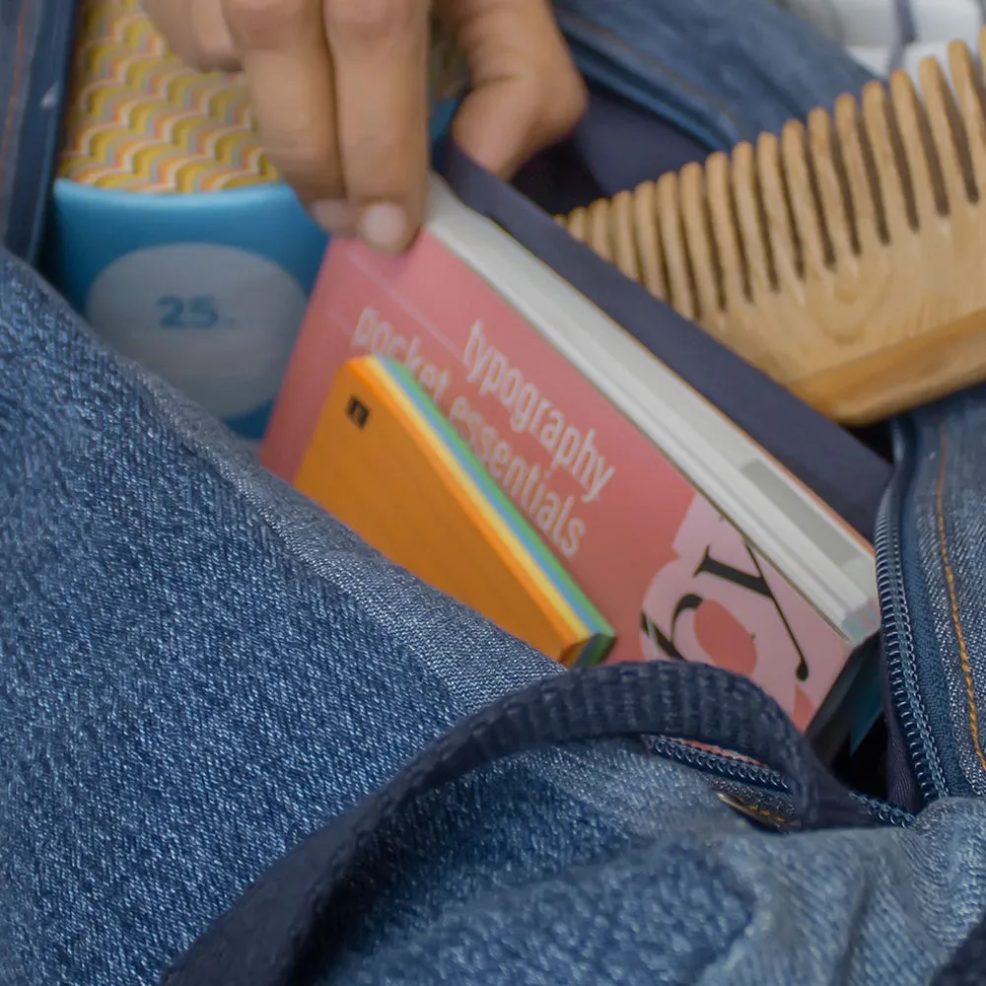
The orange notebook — how long is it?
(A) 15.9 centimeters
(B) 9.4 centimeters
-> B
I want to know how far the orange notebook at (440, 511) is from the pink book at (567, 468).
(A) 2.3 centimeters
(B) 4.7 centimeters
(C) 6.7 centimeters
(D) 3.3 centimeters
-> D
